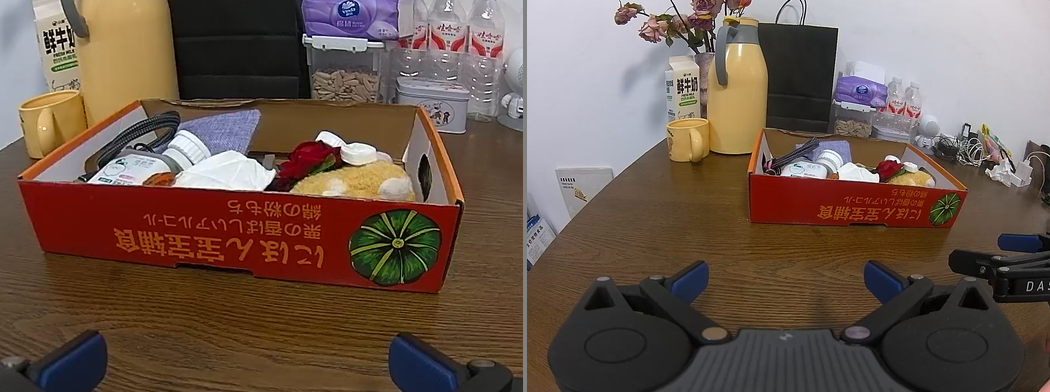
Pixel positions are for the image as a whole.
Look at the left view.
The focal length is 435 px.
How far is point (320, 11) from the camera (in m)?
0.530
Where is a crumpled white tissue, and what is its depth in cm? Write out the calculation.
Pixel: (227, 172)
Opposite edges: (188, 168), (276, 173)
Span in the image = sqrt((276 - 188)**2 + (173 - 168)**2) = 88 px
Physical span ~ 7.2 cm
Depth = focal length * physical span / span in the image = 435 * 7.2 / 88 = 35.6 cm
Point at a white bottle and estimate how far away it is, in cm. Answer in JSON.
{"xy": [189, 149], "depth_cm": 35.8}
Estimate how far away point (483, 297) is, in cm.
27.2
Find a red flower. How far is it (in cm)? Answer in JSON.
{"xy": [306, 157], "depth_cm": 33.0}
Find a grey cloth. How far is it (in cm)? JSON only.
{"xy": [227, 123], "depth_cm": 41.1}
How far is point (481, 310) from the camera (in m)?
0.261
